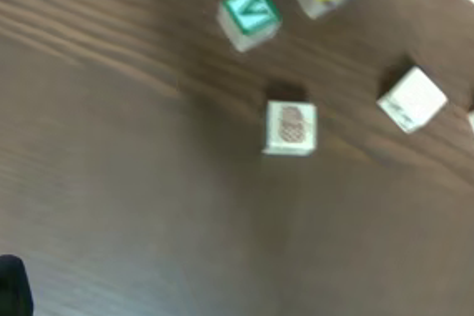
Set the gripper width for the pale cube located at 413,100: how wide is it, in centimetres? Around 3.7 centimetres.
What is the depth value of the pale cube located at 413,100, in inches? Around 14.7 inches.
